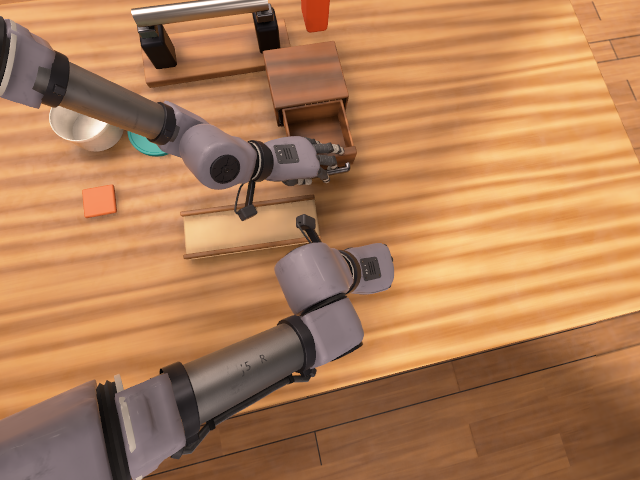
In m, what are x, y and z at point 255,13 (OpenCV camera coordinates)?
(-0.139, -0.488, 0.608)

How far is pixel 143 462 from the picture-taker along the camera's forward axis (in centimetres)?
17.5

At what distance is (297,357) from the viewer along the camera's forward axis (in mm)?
267

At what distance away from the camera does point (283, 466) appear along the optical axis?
122.3 cm

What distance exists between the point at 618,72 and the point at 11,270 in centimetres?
284.0

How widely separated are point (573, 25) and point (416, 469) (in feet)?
5.509

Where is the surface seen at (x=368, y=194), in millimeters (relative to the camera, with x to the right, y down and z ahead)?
(109, -102, 635)

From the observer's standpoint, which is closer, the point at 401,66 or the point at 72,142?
the point at 72,142

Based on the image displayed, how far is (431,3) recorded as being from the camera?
0.735m

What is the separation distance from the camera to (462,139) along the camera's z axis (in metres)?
0.671

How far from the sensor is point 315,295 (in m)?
0.304

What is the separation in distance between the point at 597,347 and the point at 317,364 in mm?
1803

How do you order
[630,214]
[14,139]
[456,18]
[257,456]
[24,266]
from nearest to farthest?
[24,266]
[14,139]
[630,214]
[456,18]
[257,456]

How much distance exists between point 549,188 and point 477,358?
0.992m

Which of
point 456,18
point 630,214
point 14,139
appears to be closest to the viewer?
point 14,139

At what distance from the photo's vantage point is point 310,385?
22.01 inches

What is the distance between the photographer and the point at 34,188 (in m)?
0.597

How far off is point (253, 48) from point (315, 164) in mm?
387

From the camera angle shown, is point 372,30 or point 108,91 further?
point 372,30

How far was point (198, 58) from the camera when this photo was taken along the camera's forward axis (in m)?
0.651

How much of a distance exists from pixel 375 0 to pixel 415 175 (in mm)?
481

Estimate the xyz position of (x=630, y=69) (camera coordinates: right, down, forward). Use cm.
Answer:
(185.3, -101.7, 168.3)

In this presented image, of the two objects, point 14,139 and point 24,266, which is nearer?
point 24,266
